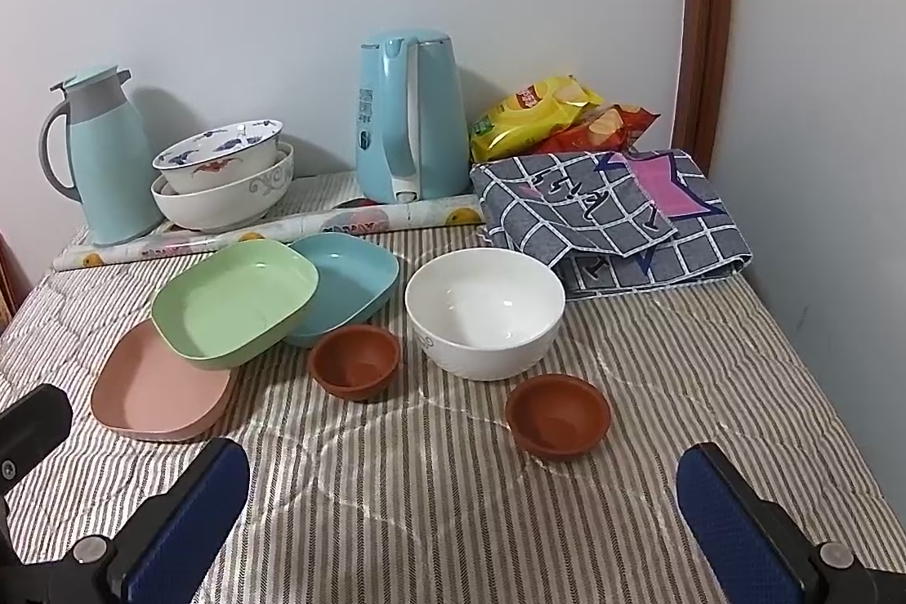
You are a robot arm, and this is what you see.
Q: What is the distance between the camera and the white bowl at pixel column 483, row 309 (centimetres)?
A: about 42.6 centimetres
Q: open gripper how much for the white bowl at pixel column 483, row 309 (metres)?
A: about 0.117 metres
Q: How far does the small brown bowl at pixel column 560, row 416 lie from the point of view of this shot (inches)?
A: about 13.8 inches
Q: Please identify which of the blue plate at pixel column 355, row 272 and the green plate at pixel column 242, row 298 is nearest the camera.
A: the green plate
